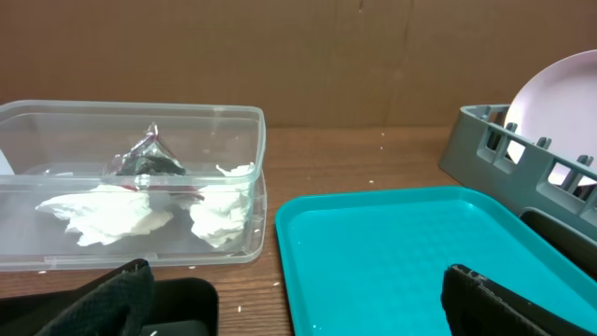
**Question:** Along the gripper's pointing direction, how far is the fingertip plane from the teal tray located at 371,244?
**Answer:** 19.9 cm

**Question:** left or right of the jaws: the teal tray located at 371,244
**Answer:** right

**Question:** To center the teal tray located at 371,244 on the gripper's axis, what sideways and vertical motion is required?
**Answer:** 8.2 cm right; 15.4 cm down

